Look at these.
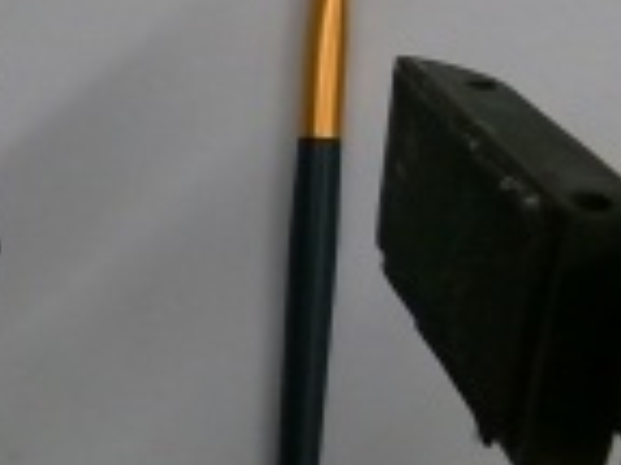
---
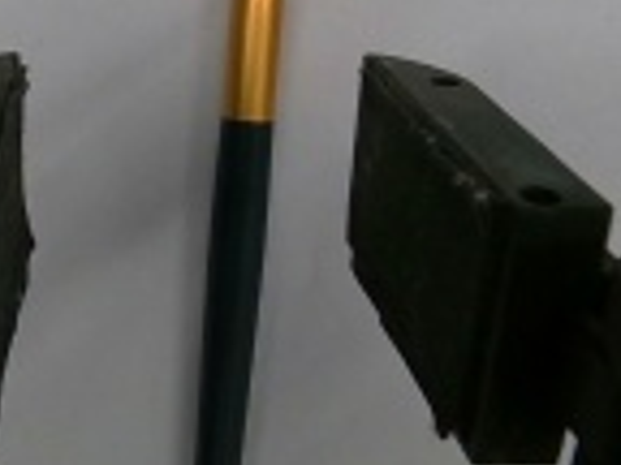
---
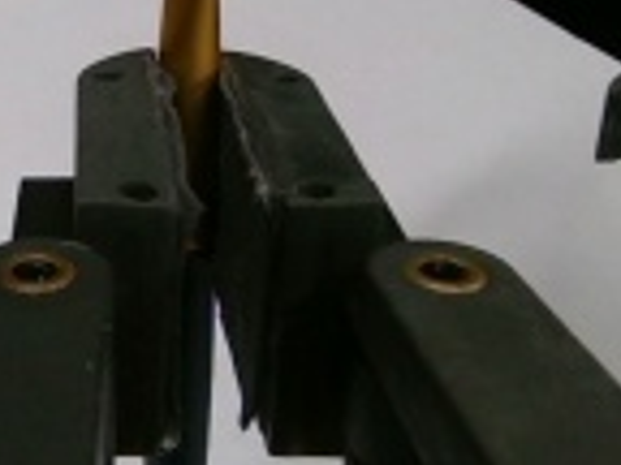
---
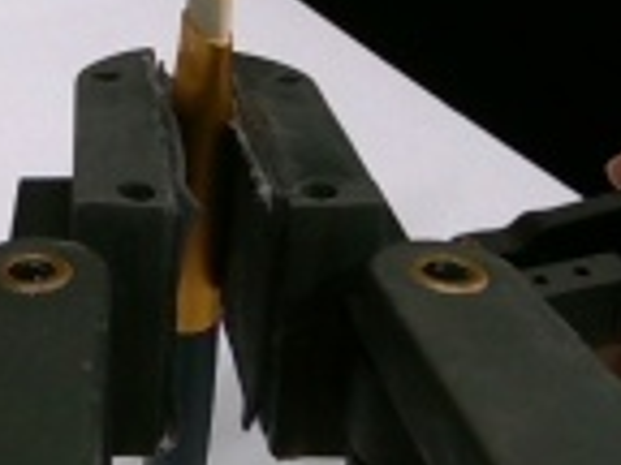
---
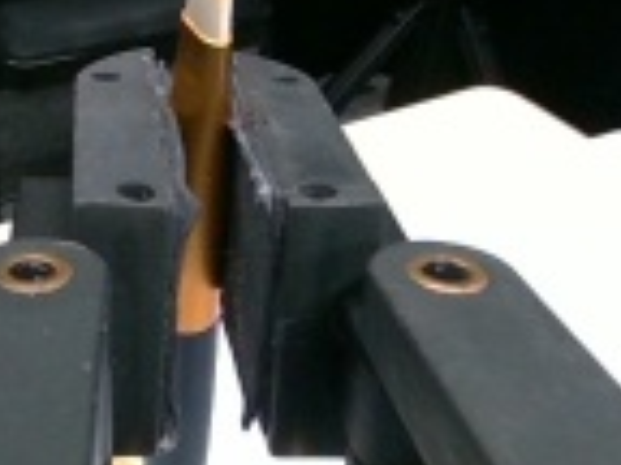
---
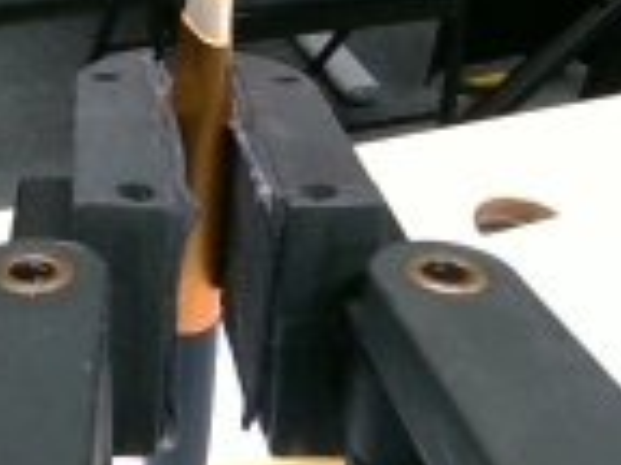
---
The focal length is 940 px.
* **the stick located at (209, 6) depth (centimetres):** 9.6
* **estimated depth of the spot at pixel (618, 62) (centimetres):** 146.0
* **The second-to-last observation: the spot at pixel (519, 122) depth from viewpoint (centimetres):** 66.6
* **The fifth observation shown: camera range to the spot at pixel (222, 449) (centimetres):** 39.3
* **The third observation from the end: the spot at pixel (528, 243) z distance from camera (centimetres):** 23.6
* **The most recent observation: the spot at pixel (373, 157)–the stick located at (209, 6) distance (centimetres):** 42.1
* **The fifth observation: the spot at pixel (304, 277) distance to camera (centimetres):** 8.5
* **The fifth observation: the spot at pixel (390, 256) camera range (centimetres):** 8.1
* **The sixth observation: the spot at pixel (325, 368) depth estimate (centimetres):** 8.9
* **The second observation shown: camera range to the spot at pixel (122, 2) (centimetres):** 12.8
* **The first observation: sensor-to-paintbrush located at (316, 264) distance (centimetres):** 16.5
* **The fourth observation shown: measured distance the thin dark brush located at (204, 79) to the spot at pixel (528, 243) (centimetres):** 15.0
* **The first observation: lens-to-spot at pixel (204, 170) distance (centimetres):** 16.3
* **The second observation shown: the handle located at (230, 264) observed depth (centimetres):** 13.8
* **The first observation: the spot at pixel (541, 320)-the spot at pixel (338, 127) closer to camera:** spot at pixel (541, 320)
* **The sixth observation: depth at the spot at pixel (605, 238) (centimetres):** 46.3
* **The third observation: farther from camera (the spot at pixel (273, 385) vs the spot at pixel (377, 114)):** spot at pixel (377, 114)
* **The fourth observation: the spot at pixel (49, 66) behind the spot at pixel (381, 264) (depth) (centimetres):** 32.3
